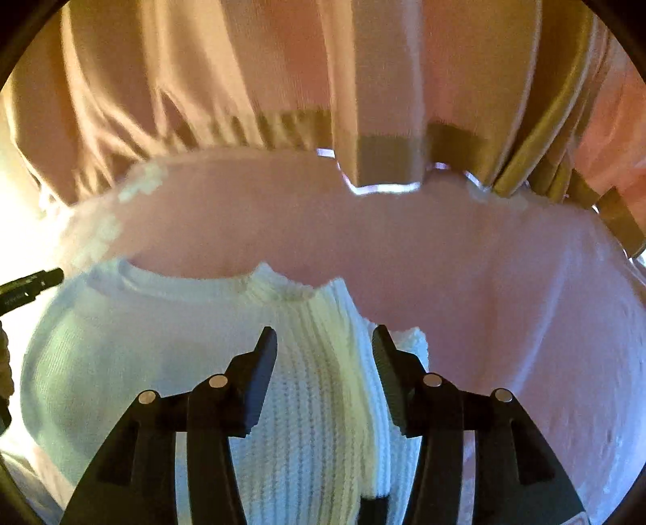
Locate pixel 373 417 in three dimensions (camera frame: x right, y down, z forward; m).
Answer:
(0.033, 0.094, 0.143)

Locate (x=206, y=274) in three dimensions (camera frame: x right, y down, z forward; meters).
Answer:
(-0.120, 0.001, 0.238)

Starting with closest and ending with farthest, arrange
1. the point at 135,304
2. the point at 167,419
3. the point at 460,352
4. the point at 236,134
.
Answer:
the point at 167,419 → the point at 460,352 → the point at 135,304 → the point at 236,134

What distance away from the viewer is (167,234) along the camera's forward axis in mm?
281

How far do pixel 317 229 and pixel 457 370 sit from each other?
0.632 ft

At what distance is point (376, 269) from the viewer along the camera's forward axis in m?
0.230

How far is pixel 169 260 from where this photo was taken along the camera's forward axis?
25.4cm

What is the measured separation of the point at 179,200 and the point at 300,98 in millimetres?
230

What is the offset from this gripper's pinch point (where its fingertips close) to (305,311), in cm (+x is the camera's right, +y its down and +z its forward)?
(-1.6, -0.5, 7.3)

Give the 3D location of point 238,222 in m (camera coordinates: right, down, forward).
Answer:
(-0.100, -0.060, 0.278)

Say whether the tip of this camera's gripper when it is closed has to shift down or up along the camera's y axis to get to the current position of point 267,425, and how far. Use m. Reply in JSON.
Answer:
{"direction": "down", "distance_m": 0.070}

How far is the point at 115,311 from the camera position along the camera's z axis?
0.212 metres

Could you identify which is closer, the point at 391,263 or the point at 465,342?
the point at 465,342

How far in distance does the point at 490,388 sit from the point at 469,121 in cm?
32.6

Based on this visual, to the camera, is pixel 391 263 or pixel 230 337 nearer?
pixel 230 337

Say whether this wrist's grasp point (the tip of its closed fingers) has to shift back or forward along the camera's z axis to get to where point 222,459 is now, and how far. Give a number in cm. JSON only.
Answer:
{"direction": "back", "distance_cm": 8.2}

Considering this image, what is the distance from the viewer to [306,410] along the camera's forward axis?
156mm

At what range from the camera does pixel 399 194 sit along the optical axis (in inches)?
11.39

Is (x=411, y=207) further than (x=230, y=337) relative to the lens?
Yes

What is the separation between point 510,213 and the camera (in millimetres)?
264

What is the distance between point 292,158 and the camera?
343 millimetres

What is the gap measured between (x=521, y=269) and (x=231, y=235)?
331mm

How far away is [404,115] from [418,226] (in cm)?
13.0

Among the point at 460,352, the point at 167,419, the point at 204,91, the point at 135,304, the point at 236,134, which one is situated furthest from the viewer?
the point at 236,134

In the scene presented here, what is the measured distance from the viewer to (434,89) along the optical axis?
0.707 ft

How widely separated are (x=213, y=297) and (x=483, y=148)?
399 mm

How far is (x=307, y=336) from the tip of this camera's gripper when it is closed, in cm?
6.4
